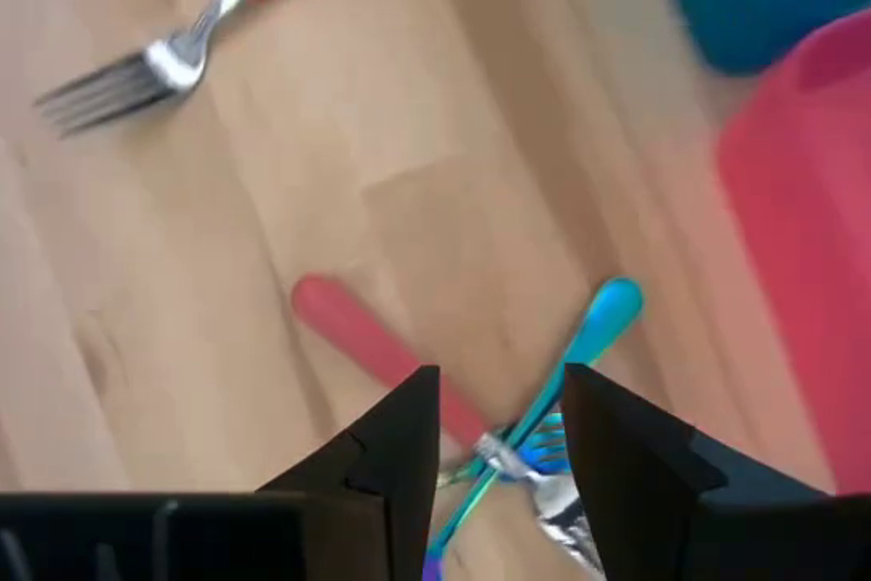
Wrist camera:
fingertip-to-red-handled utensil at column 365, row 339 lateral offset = 48 mm to the left
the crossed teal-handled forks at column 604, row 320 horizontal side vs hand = Right
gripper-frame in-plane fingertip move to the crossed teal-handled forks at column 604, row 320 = 49 mm to the right, then 29 mm down
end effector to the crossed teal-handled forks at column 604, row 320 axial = 100 mm
